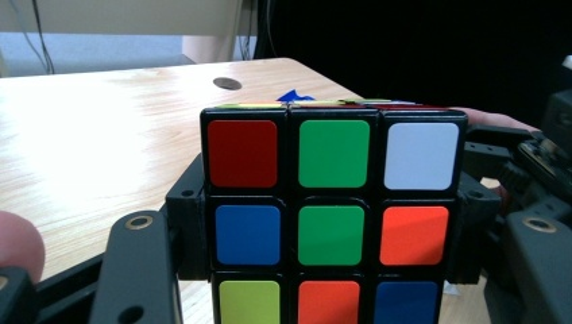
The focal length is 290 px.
1. What's the distance from my viewpoint to point (x=363, y=153), in inches? A rough figure will do. Return JSON.
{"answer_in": 3}
2. Which is nearer to us in this shot, point (x=193, y=222) or point (x=101, y=215)? Return JSON.
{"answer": "point (x=193, y=222)"}
3. Could you tell me how far apart point (x=193, y=222) and point (x=146, y=180) really are, in inches? A rough figure will do. Return JSON.
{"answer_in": 9}
